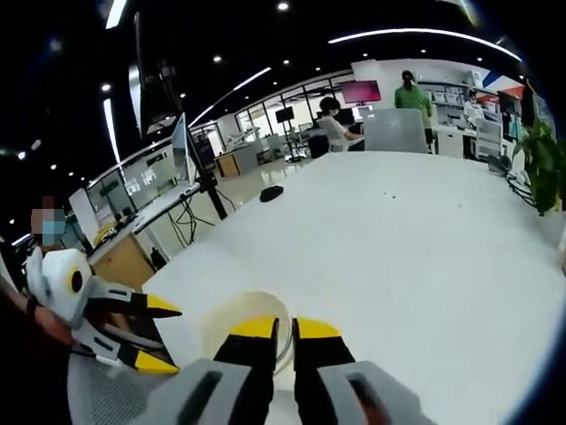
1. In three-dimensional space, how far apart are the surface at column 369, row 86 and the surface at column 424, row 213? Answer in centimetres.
Around 273.7 centimetres, point to point.
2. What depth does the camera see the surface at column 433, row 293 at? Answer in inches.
7.7 inches or so.
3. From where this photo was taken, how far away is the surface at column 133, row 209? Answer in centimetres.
Depth: 418.3 centimetres.
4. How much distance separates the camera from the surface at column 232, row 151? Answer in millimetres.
That's 4412 millimetres.
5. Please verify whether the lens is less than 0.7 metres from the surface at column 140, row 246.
No
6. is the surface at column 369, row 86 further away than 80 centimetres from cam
Yes
